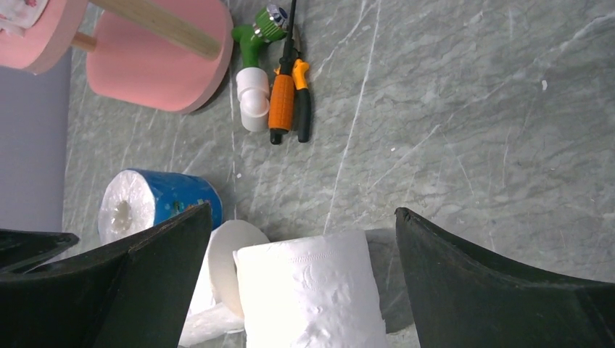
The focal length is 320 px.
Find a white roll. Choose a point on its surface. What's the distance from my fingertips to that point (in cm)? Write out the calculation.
Where the fingertips would meet: at (301, 212), depth ≈ 14.9 cm
White roll: at (308, 291), depth ≈ 22.2 cm
Forward = object depth - fingertip depth = 22.2 - 14.9 = 7.3 cm
Right of the fingertips ≈ 0.2 cm
Down from the fingertips ≈ 6.6 cm
Distance = √(forward² + right² + down²) = √(7.3² + 0.2² + 6.6²) = 9.8 cm
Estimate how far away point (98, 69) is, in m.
0.582
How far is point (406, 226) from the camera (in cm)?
13.1
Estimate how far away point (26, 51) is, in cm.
31.3
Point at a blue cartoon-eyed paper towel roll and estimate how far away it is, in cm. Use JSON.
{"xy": [148, 196], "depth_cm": 33.5}
